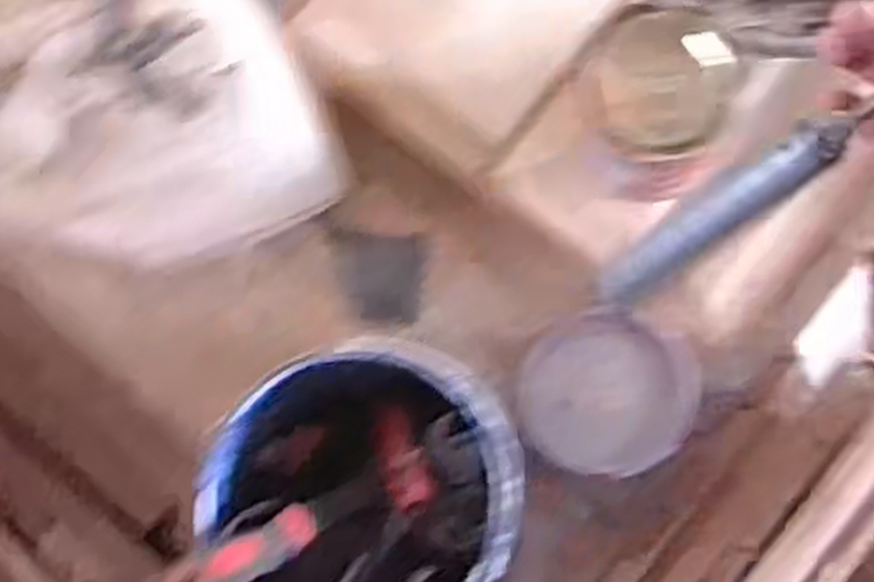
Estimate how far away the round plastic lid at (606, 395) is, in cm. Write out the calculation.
Edges: (512, 395), (701, 395)
Real size ≈ 12.0 cm
Apparent size = 701 − 512 = 189 px
Focal length ≈ 1040 px
Distance from the camera = focal length × real size / apparent size = 1040 × 12.0 / 189 = 66.0 cm
